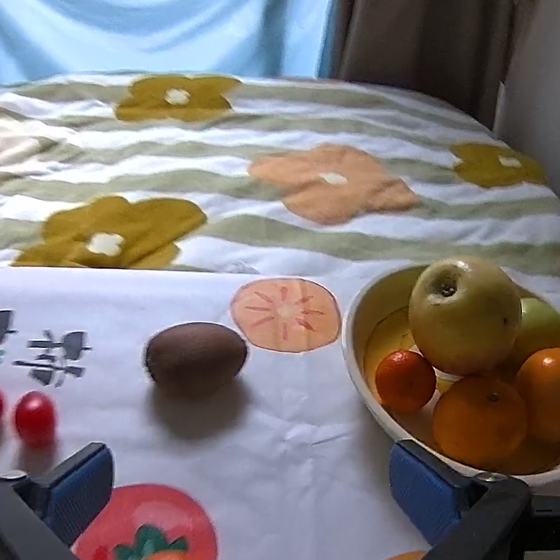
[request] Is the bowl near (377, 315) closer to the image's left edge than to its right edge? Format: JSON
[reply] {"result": "no"}
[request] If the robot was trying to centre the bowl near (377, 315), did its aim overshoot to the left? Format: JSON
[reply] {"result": "yes"}
